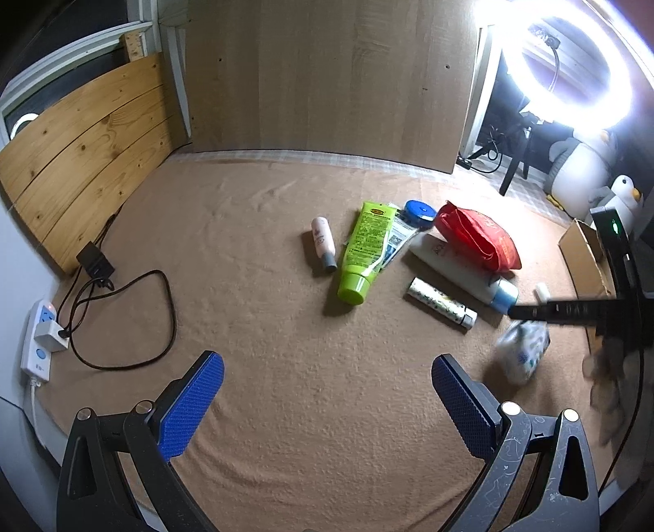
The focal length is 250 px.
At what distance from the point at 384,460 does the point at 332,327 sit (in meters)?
0.13

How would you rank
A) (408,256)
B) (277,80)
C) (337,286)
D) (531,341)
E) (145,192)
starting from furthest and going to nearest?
(145,192) → (277,80) → (408,256) → (337,286) → (531,341)

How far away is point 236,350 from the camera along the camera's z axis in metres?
0.22

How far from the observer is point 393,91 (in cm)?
33.1

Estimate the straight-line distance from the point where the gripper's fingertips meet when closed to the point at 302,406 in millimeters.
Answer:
99

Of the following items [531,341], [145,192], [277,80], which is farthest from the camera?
[145,192]

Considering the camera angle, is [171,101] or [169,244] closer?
[169,244]

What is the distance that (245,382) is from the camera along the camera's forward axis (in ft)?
0.67

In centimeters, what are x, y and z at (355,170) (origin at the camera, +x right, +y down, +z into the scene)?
(4.6, -18.2, 39.4)

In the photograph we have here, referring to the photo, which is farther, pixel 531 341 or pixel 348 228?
pixel 348 228

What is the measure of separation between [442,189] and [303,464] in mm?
425

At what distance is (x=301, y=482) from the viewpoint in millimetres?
153

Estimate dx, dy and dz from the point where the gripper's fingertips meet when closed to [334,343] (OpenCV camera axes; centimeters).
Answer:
(0.6, 2.5, 9.7)

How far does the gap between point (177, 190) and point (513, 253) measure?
0.52m

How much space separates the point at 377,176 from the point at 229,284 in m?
0.28

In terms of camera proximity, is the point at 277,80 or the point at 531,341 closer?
the point at 531,341

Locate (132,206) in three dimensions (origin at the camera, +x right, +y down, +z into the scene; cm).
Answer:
(-36.7, -13.5, 35.4)

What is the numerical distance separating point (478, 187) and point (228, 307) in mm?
467

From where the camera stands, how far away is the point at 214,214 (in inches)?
12.98

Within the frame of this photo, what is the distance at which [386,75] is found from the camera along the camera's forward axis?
1.025 ft

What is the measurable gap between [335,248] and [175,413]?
0.821ft

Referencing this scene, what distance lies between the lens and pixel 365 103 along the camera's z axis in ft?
1.17

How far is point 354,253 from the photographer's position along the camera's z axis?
0.884 feet

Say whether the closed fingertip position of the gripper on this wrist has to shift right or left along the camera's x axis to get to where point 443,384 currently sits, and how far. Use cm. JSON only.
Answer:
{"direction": "right", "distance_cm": 4.9}

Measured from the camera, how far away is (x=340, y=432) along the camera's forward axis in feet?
0.59

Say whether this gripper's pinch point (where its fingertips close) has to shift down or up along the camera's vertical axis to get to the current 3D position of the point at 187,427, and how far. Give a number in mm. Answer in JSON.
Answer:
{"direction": "down", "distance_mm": 18}

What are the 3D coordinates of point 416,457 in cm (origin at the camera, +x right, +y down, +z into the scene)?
(7.5, 15.1, 16.4)
